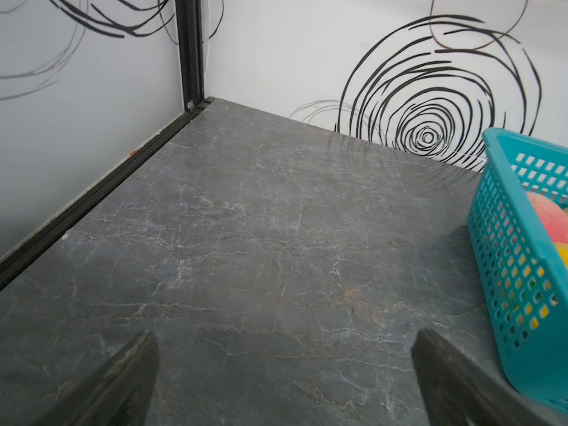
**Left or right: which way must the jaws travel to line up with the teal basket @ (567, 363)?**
Right.

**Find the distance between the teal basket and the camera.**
158 mm.

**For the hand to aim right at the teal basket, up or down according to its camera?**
Down.

